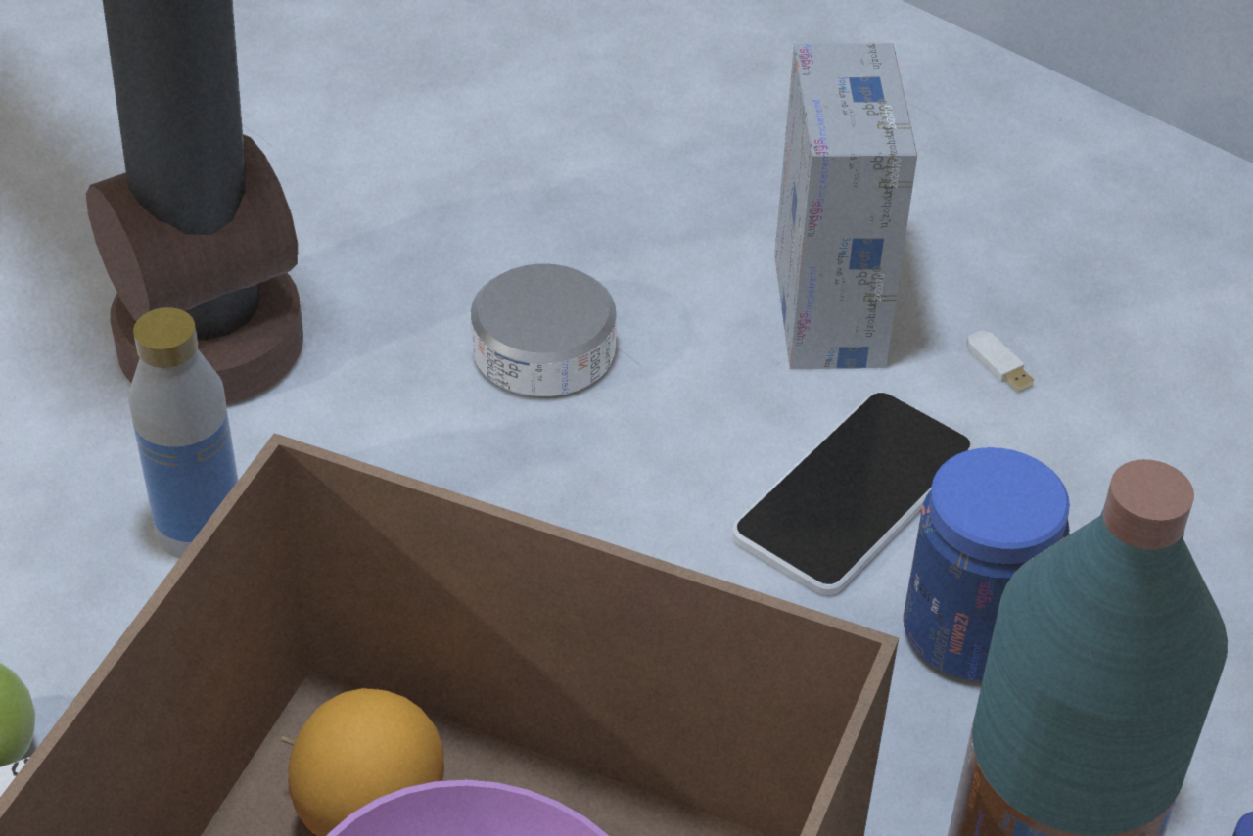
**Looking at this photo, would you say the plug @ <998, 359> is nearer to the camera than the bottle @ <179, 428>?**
Nope

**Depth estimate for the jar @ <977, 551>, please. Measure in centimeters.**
About 103.3 cm

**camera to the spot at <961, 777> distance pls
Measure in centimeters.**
About 91.0 cm

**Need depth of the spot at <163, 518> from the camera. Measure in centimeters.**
About 113.0 cm

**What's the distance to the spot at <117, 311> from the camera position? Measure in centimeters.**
About 123.4 cm

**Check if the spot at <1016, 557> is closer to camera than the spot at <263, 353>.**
Yep

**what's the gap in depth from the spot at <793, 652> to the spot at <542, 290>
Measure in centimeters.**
About 32.5 cm

